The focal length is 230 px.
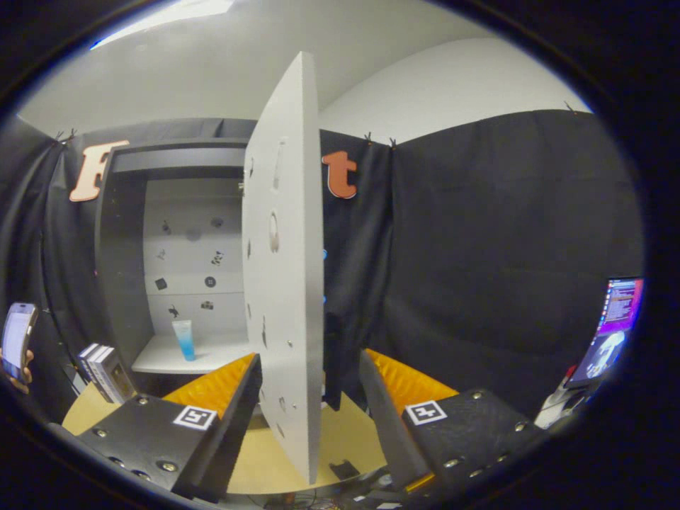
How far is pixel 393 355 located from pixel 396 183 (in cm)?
102.0

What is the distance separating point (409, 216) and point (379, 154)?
41.9 cm

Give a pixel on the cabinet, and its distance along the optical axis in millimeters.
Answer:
(125,247), 411 millimeters

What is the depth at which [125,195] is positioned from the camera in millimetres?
378

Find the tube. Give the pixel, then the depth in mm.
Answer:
(183, 338), 442 mm

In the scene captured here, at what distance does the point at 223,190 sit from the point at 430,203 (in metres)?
0.836

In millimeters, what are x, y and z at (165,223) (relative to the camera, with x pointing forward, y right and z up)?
(591, -558, 126)

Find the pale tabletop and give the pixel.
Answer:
(256, 460)

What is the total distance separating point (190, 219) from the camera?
0.636 metres

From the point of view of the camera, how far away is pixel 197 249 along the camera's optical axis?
25.58 inches

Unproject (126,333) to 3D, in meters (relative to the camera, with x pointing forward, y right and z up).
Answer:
(0.350, -0.511, -0.216)

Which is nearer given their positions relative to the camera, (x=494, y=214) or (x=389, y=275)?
(x=494, y=214)

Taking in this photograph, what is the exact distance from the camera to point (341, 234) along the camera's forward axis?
1057 millimetres

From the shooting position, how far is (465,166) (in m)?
0.795

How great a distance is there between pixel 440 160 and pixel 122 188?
1156mm

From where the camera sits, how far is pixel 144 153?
13.22 inches

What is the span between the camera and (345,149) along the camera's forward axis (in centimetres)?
104.2

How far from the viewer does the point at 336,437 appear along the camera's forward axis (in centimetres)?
50.8

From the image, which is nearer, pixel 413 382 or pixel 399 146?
pixel 413 382

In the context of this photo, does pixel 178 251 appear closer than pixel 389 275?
Yes
